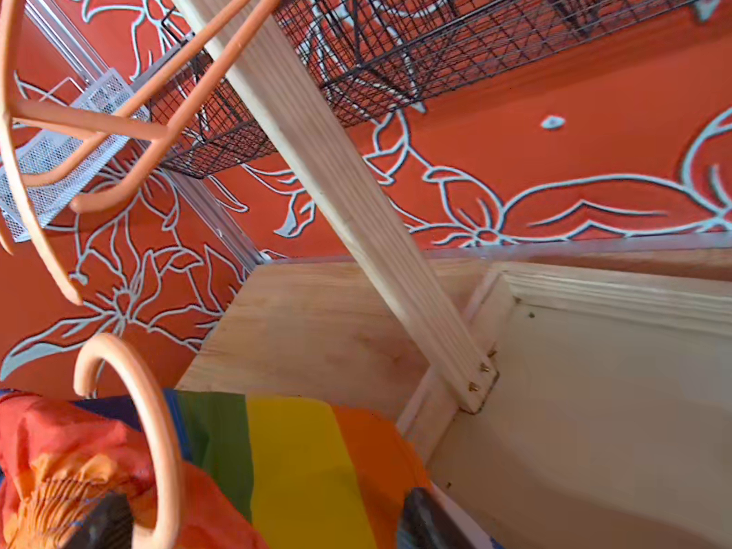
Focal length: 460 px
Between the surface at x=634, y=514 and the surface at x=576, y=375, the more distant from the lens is the surface at x=576, y=375.
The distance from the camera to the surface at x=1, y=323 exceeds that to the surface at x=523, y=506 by 8.3 inches.
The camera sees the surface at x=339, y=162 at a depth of 13.4 inches.
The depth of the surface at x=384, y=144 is 24.4 inches.
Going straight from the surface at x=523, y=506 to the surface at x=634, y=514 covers 2.8 inches.
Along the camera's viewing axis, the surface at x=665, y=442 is 15.5 inches out.
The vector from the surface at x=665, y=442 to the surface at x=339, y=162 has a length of 11.9 inches.
